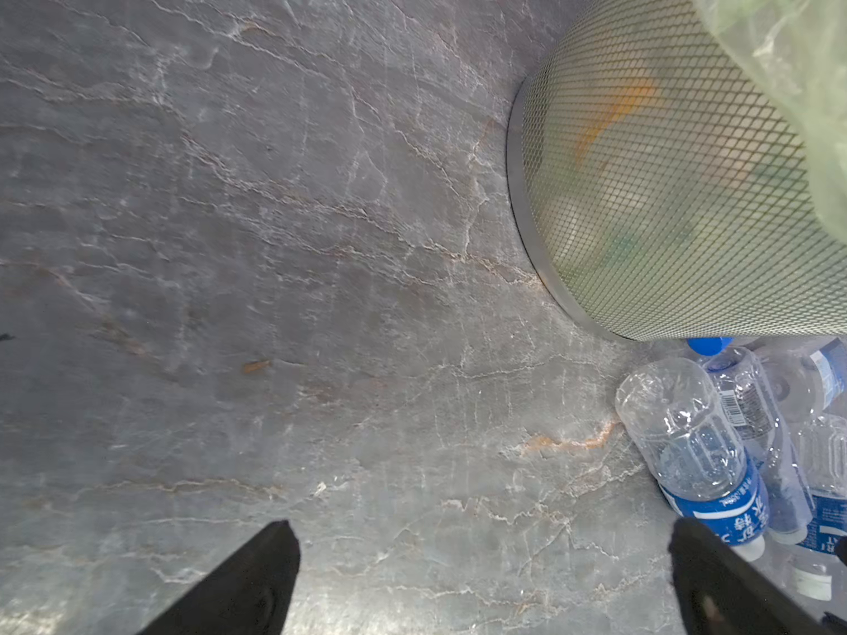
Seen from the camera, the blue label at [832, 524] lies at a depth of 14 inches.
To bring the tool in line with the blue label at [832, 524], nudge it right.
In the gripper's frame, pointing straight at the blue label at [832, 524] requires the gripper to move down.
